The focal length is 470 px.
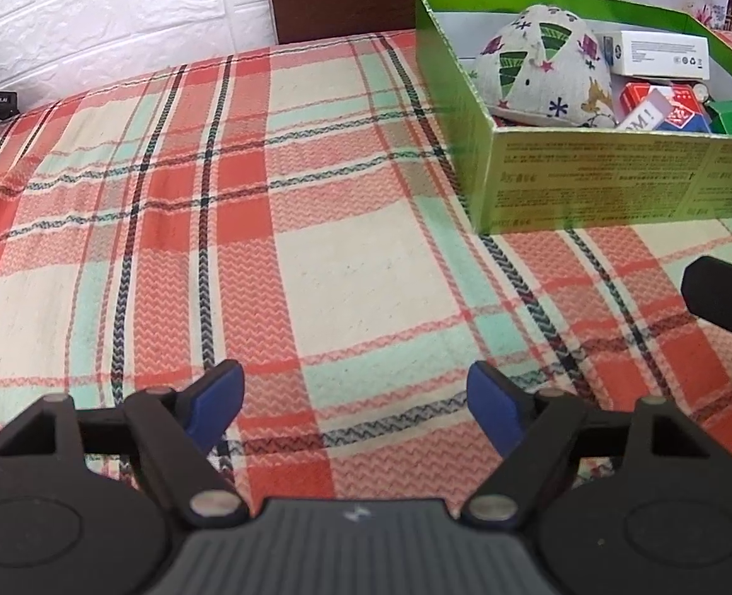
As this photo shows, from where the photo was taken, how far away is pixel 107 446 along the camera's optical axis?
0.082m

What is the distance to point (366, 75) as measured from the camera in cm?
35.5

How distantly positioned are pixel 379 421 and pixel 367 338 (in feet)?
0.131

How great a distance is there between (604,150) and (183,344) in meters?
0.222

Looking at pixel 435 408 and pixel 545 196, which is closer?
pixel 435 408

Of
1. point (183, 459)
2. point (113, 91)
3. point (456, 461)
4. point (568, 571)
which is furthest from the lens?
point (113, 91)

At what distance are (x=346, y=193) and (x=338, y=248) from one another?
0.042m

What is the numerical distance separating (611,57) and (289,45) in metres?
0.307

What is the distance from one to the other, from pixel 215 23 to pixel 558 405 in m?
0.475

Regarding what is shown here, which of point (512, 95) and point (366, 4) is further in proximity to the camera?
point (366, 4)

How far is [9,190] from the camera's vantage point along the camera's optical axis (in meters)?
0.287

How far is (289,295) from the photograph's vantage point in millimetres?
228

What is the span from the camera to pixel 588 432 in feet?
0.287

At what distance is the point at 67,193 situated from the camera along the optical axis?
28.4 centimetres

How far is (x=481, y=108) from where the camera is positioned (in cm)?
19.9

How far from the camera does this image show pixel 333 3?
400mm

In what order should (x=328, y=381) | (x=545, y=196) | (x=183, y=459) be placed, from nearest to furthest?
(x=183, y=459)
(x=328, y=381)
(x=545, y=196)

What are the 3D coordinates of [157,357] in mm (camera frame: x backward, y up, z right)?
(-208, -30, -98)

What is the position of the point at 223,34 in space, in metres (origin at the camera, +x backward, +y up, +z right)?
(-0.416, 0.270, -0.147)

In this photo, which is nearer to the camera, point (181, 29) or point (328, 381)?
point (328, 381)

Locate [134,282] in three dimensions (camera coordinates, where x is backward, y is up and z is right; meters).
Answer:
(-0.234, 0.006, -0.125)

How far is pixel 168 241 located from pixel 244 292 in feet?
0.212

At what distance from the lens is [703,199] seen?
0.229 metres
